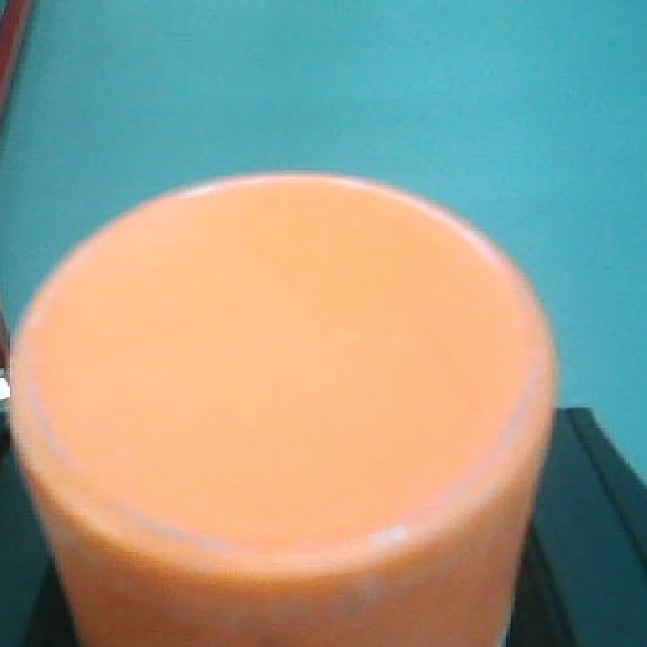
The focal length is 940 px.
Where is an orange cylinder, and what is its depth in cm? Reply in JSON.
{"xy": [283, 357], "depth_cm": 9.2}
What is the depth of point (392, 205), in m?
0.102
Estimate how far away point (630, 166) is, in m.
1.807
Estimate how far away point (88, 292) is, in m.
0.097
